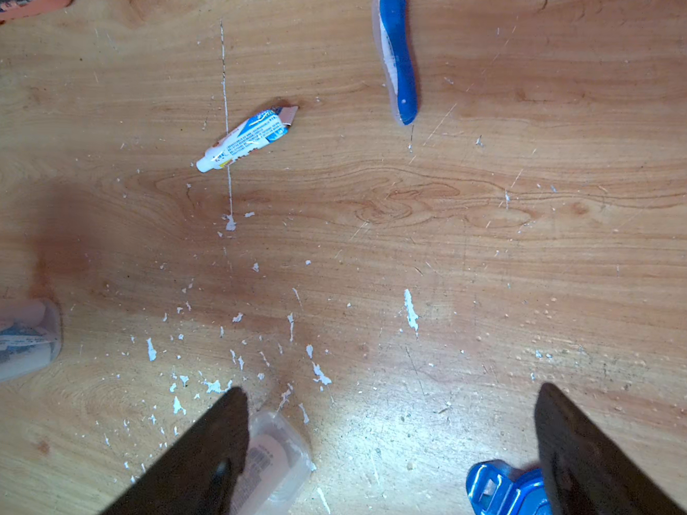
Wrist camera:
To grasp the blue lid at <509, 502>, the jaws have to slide right.
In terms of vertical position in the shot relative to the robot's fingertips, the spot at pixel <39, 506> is further down.
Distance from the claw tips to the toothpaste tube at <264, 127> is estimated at 242 mm.
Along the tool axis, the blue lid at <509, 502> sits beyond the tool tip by 64 mm.
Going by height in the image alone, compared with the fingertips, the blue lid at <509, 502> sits lower.
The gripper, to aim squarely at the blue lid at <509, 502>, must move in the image down.
